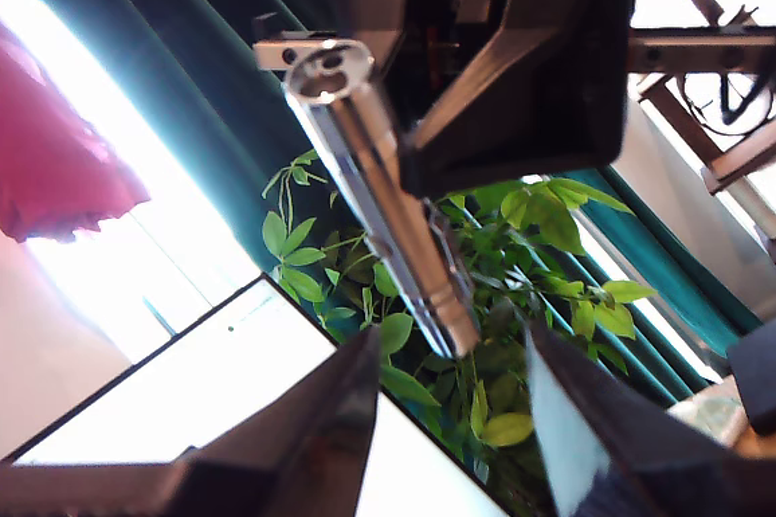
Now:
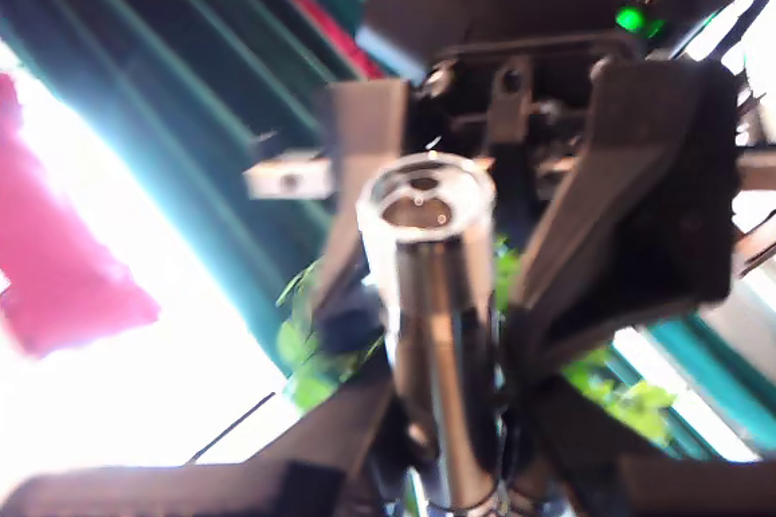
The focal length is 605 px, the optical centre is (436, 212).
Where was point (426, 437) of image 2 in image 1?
moved
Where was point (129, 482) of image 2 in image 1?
on the gripper
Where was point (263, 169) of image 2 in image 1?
moved
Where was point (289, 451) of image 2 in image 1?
on the gripper
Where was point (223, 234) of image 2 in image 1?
[203, 129]
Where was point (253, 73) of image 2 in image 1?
out of view
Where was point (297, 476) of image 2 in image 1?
on the gripper
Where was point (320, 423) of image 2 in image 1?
on the gripper
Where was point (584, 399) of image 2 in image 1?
on the gripper
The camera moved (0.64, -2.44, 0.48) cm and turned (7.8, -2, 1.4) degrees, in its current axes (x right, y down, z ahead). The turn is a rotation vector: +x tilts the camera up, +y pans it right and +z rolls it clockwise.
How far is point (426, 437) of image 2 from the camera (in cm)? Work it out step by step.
Match in image 1: it moved, so can't triangulate
Estimated depth ~ 9.3 cm
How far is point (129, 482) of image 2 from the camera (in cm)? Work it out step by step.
Match in image 1: it moves with the camera, so can't triangulate
Estimated depth ~ 5.6 cm
